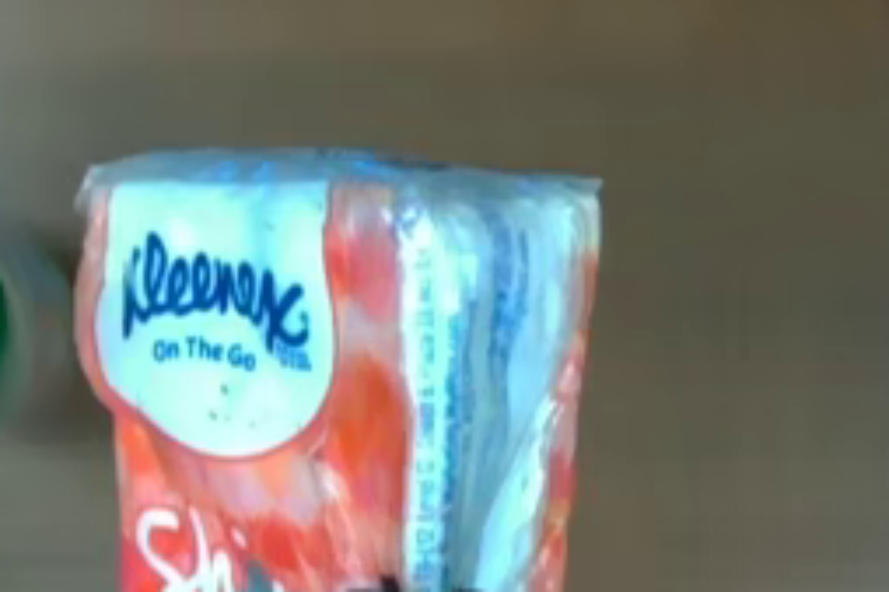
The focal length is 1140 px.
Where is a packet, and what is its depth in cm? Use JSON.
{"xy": [334, 296], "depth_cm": 9.6}
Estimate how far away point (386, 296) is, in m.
0.09
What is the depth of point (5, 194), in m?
0.37
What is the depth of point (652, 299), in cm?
36.5
